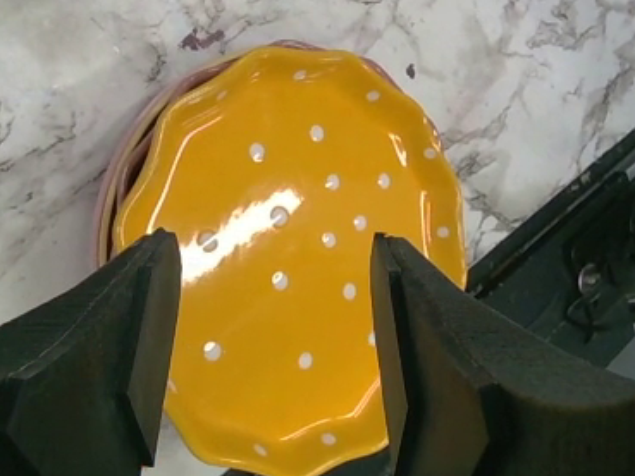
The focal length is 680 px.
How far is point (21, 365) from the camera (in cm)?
7.7
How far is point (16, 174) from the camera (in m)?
0.296
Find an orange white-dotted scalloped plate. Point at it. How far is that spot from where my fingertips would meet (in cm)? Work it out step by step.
Where the fingertips would meet: pixel (274, 252), depth ≈ 14.9 cm
Orange white-dotted scalloped plate: pixel (296, 157), depth ≈ 32.1 cm
Ahead = object depth - fingertip depth = 32.1 - 14.9 = 17.2 cm
Right of the fingertips ≈ 0.3 cm
Down from the fingertips ≈ -2.3 cm
Total distance = √(ahead² + right² + down²) = √(17.2² + 0.3² + (-2.3)²) = 17.4 cm
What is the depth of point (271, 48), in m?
0.299
